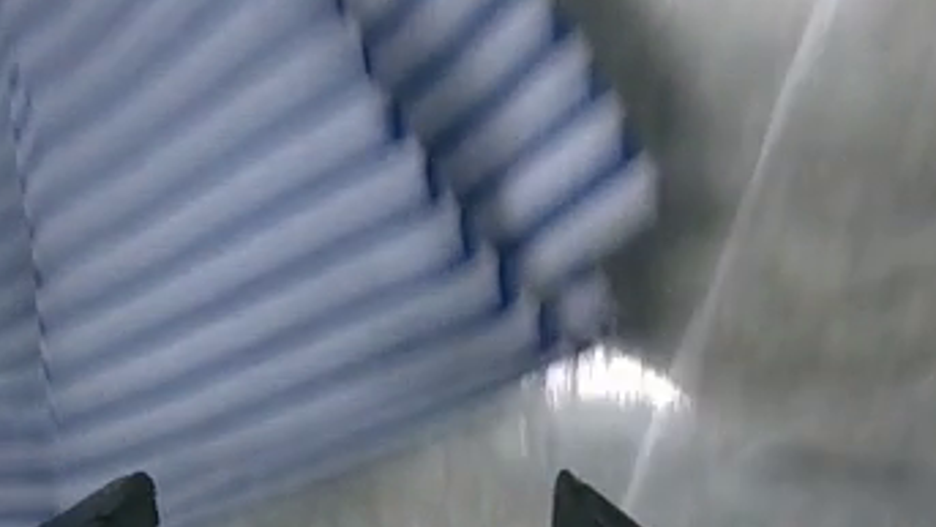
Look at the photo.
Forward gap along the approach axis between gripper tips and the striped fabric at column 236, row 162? Around 5 cm forward.
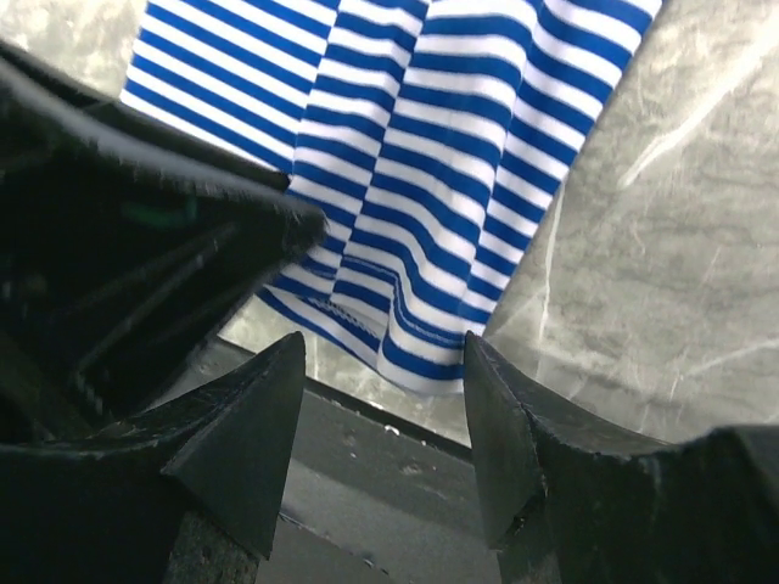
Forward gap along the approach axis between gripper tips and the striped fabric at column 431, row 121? Around 4 cm forward.
